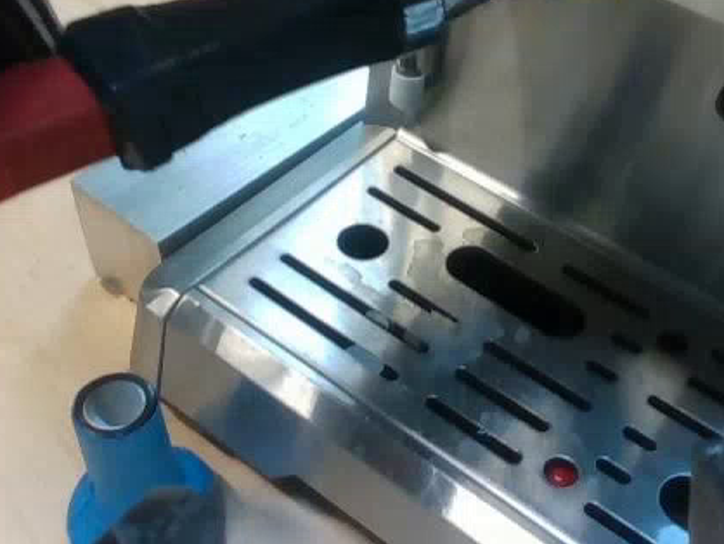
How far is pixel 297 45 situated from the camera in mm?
245

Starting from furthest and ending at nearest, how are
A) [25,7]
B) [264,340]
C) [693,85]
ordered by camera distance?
1. [264,340]
2. [693,85]
3. [25,7]

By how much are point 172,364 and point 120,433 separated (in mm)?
64

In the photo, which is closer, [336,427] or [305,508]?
[336,427]

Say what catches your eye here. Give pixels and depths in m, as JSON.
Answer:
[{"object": "handle", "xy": [231, 38], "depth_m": 0.235}, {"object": "drip tray", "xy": [439, 324], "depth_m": 0.360}]

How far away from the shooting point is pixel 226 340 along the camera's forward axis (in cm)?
35.8

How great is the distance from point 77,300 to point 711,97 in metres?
0.263

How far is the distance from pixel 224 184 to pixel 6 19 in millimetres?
213

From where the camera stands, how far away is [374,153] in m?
0.424

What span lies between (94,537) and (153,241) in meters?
0.108

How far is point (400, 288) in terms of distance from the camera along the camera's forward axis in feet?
1.224

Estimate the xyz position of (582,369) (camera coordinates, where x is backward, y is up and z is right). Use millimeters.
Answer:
(-347, -33, 73)

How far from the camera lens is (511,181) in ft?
1.321

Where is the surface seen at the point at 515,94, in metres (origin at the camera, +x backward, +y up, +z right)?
(-0.377, 0.064, 0.055)

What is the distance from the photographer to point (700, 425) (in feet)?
1.090

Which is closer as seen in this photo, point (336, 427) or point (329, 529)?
point (336, 427)

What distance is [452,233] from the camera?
0.392 meters

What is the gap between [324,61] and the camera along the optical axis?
0.253 metres
